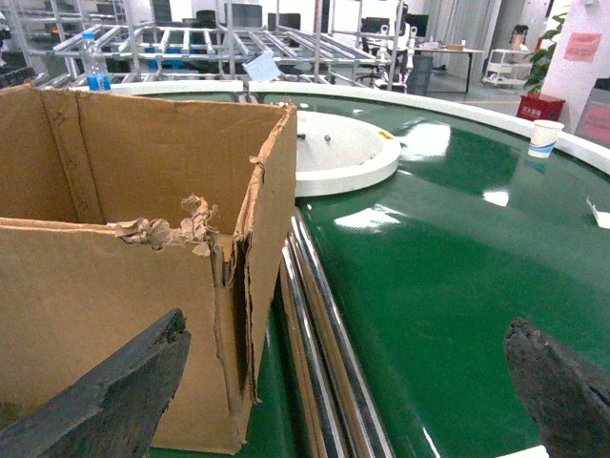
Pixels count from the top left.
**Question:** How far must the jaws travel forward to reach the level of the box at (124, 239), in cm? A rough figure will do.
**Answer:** Approximately 8 cm.

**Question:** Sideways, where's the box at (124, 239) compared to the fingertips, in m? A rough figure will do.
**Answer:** Left by 0.10 m.

